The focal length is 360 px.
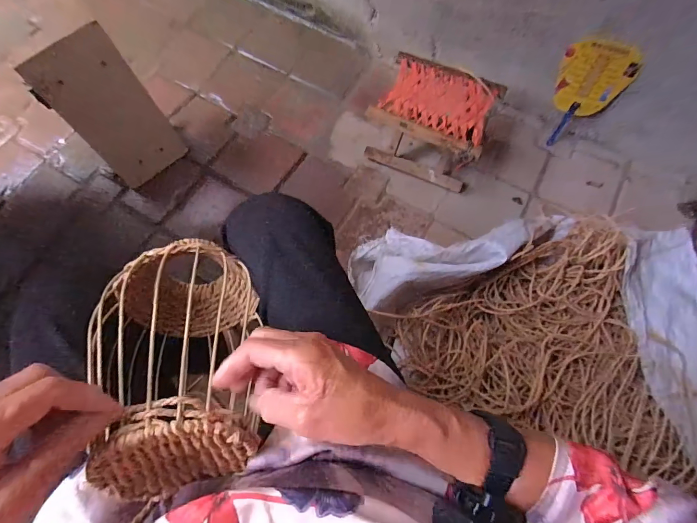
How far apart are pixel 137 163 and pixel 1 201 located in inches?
15.79

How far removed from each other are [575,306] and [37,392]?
36.27 inches

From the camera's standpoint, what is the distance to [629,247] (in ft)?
2.447

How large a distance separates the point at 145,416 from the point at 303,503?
12.5cm

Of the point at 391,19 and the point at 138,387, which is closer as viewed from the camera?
the point at 138,387

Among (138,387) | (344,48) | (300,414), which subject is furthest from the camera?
(344,48)

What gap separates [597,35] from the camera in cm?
80.6

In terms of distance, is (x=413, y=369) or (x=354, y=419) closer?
(x=354, y=419)

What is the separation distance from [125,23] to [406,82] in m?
0.986

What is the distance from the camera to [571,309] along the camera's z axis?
0.809 m

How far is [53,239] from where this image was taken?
3.122 feet

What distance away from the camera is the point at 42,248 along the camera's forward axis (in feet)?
3.107

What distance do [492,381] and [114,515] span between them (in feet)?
2.270

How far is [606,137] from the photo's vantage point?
985 mm

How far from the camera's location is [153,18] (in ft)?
3.883

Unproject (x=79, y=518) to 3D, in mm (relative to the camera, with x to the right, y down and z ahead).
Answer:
(-218, 209, 290)

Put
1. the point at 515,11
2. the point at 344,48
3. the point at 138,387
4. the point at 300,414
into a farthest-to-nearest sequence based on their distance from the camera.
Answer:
the point at 344,48
the point at 515,11
the point at 138,387
the point at 300,414

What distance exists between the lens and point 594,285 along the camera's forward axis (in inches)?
31.76

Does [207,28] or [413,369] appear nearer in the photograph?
[413,369]

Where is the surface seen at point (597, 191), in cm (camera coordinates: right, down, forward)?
(71.1, -20.1, 102.0)

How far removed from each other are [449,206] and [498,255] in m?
0.356

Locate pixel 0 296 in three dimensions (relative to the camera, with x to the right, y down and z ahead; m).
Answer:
(-0.884, 0.090, 0.909)

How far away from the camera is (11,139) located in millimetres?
1050
